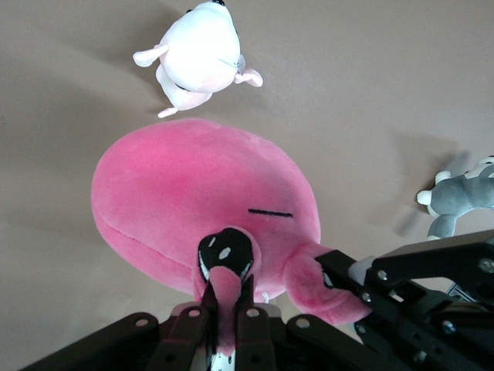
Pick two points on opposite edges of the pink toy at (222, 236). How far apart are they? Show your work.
Physical size: about 12.3 cm
Endpoints: (146, 273), (312, 194)
Size in the image = sqrt((312 - 146)^2 + (273 - 194)^2) = 184 px
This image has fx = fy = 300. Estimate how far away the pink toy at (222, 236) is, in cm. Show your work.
Depth = focal length * physical size / size in the image = 300 * 12.3 / 184 = 20.1 cm
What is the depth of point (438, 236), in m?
0.78
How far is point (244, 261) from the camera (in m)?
0.15
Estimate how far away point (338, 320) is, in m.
0.16
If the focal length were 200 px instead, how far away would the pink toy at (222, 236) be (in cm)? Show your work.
Depth = focal length * physical size / size in the image = 200 * 12.3 / 184 = 13.4 cm
